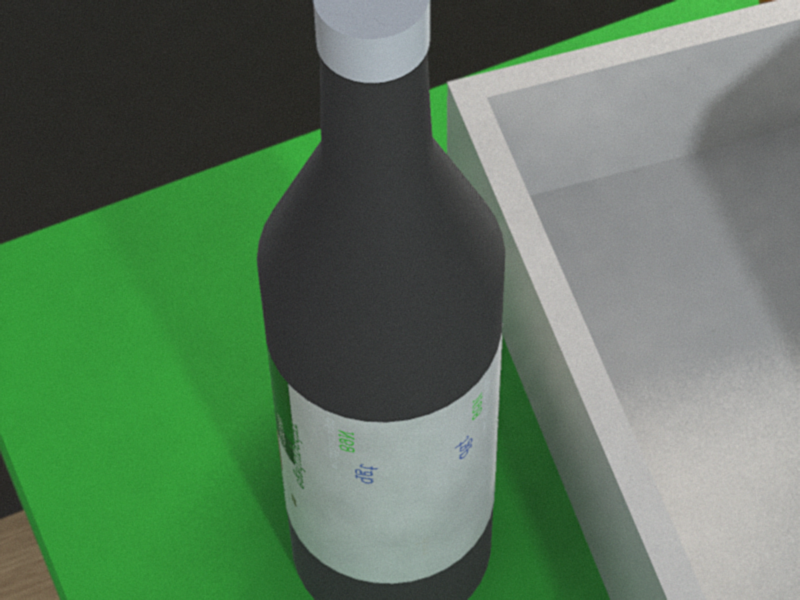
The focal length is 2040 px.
Operator: For this image, determine the depth of the bottle located at (383,328). Use mm. Format: JSON
Robot: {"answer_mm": 596}
Operator: For this image, determine the depth of the point at (511,111). Use mm. Format: JSON
Robot: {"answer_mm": 815}
Operator: For this image, determine the depth of the point at (764,323). Use mm. Format: JSON
Robot: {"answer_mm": 827}
Operator: For this image, determine the depth of the point at (670,191). Use mm. Format: JSON
Robot: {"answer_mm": 866}
